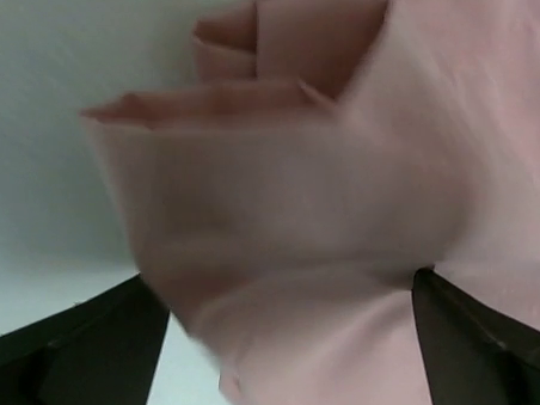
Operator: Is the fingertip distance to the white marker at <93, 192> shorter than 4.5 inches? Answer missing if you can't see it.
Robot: missing
